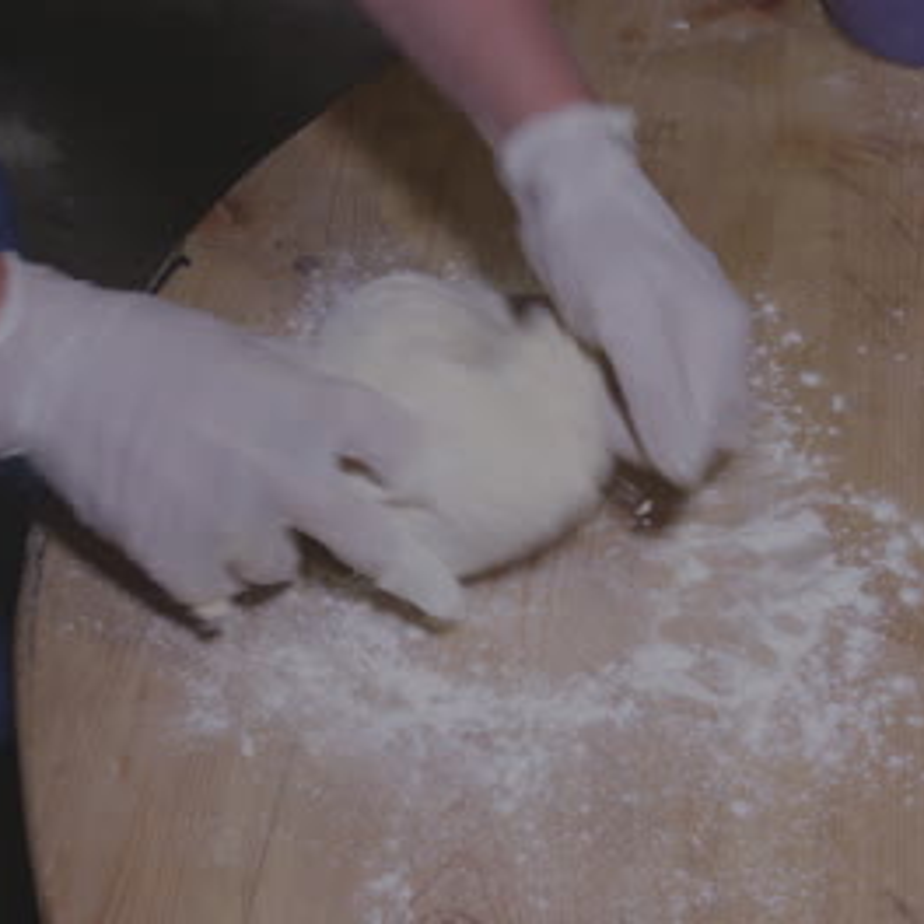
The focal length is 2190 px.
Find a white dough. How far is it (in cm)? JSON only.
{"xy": [477, 414], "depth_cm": 84.3}
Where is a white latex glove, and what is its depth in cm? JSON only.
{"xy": [190, 442], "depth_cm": 81.0}
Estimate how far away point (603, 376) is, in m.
0.889
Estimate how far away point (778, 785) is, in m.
0.823
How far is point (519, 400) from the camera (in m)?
0.859
